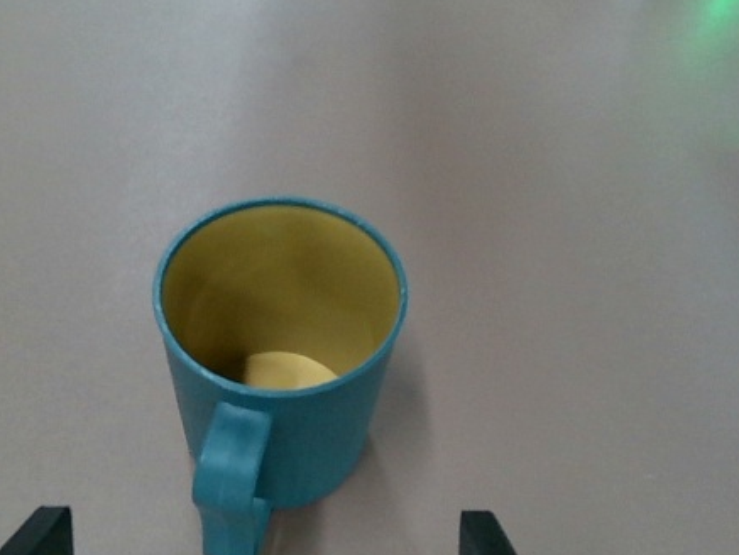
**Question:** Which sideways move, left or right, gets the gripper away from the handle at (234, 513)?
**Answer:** right

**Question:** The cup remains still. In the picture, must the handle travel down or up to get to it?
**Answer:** up

